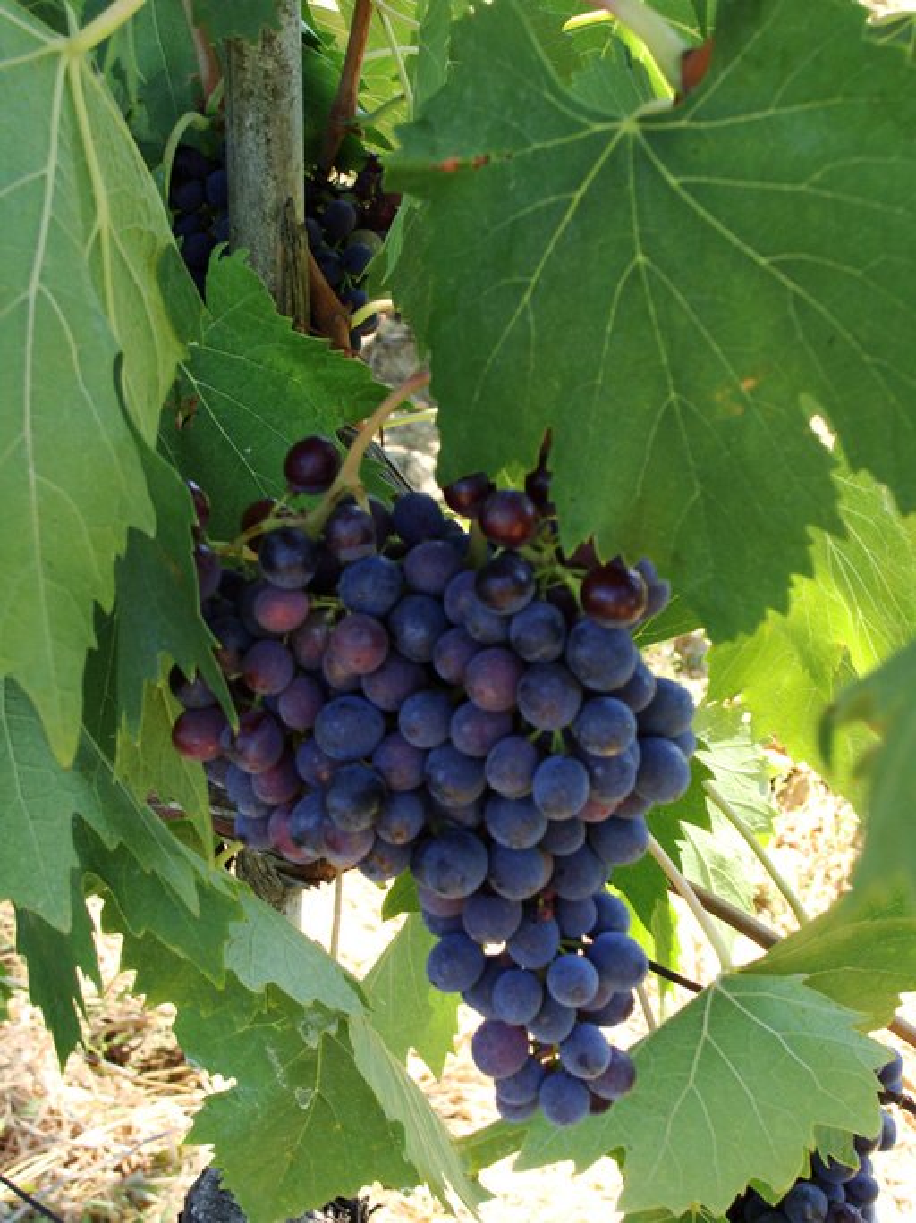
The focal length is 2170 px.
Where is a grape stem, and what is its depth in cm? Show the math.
Pixel: (360, 449)
Edges: (310, 533), (417, 371)
Size in the image = √((417 − 310)² + (533 − 371)²) = 194 px
True size ≈ 4.1 cm
Distance = focal length × true size / size in the image = 2170 × 4.1 / 194 = 45.9 cm
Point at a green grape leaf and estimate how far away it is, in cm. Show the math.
Pixel: (729, 1098)
Edges: (517, 1166), (857, 1034)
Size in the image = √((857 − 517)² + (1166 − 1034)²) = 365 px
True size ≈ 9.7 cm
Distance = focal length × true size / size in the image = 2170 × 9.7 / 365 = 57.7 cm
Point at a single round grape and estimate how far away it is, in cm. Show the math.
Pixel: (451, 864)
Edges: (412, 866), (487, 862)
Size in the image = √((487 − 412)² + (866 − 862)²) = 75 px
True size ≈ 1.5 cm
Distance = focal length × true size / size in the image = 2170 × 1.5 / 75 = 43.4 cm
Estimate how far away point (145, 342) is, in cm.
46.1
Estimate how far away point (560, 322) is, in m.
0.431
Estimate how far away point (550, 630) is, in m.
0.429
